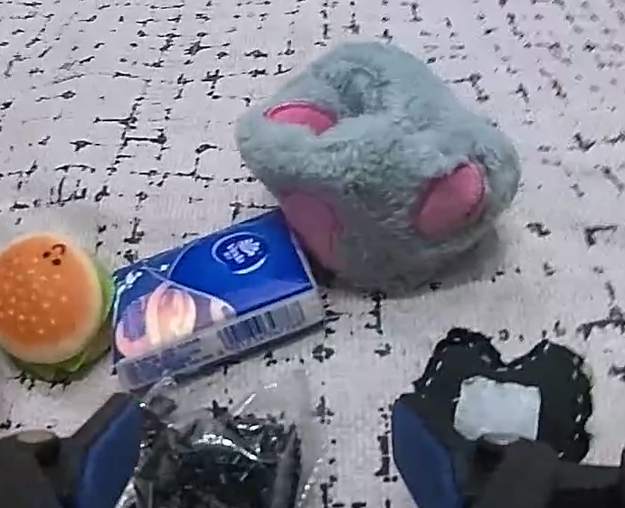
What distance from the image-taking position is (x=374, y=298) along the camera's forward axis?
234mm

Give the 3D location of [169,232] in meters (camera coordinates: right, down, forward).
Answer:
(-0.059, -0.009, 0.273)

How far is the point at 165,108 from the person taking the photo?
1.116 feet

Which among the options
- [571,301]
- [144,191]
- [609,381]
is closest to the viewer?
[609,381]

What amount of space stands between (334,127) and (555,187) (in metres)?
0.099

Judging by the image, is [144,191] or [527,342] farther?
[144,191]

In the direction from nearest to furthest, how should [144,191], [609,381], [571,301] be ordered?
[609,381] → [571,301] → [144,191]

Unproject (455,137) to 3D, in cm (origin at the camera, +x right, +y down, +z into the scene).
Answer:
(4.4, -3.5, 20.1)

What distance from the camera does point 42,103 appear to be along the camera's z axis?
34.6 centimetres

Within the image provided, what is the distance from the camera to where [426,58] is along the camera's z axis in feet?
1.179

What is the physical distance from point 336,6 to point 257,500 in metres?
0.329

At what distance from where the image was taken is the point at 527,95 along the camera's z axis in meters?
0.320

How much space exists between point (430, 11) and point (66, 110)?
0.764 feet

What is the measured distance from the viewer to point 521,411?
0.179 metres

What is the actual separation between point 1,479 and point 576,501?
85mm

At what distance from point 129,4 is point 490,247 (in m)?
0.332

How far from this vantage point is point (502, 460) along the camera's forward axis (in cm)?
10.0

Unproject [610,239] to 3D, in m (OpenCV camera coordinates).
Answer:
(0.113, -0.005, 0.238)

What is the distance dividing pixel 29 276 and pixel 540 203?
0.641ft

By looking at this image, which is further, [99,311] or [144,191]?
[144,191]

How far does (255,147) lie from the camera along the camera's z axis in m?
0.224

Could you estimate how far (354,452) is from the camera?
20.7cm
